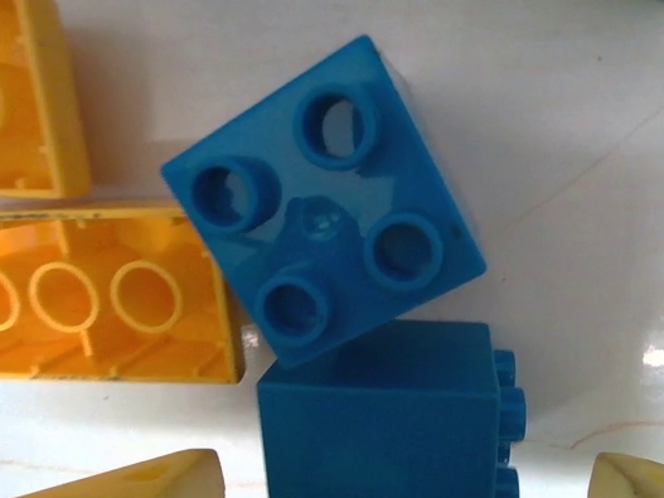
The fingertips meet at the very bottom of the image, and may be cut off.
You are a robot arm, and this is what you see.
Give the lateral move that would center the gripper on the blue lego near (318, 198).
0.5in to the left
